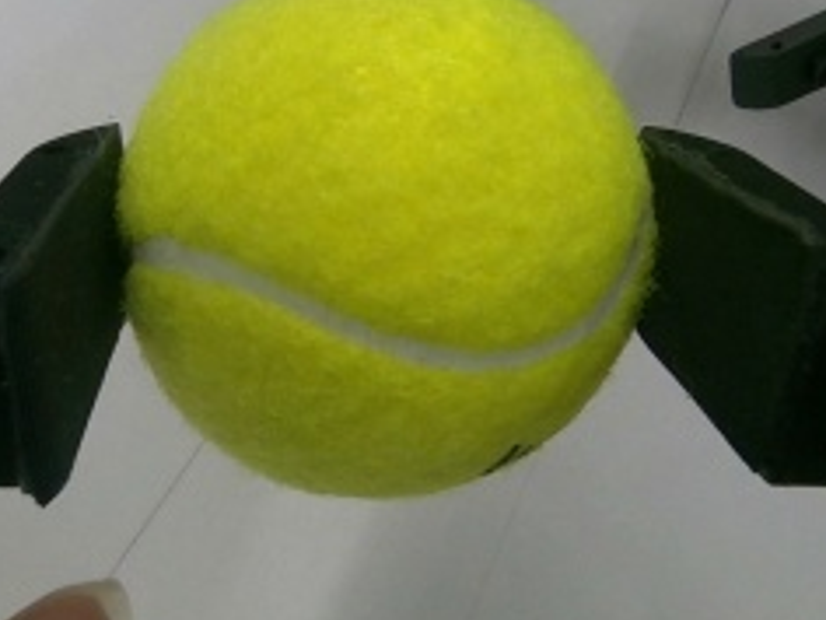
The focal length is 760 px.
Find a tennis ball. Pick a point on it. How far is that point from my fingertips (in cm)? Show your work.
Where the fingertips would meet: at (362, 212), depth ≈ 10.8 cm
Tennis ball: at (383, 194), depth ≈ 7.3 cm
Forward = object depth − fingertip depth = 7.3 − 10.8 = -3.5 cm
Right of the fingertips ≈ 0.0 cm
Down from the fingertips ≈ 0.0 cm
Total distance = √(forward² + right² + down²) = √((-3.5)² + 0.0² + 0.0²) = 3.5 cm
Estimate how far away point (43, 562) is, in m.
0.21
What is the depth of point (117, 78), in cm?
33.1
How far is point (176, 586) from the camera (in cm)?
21.0
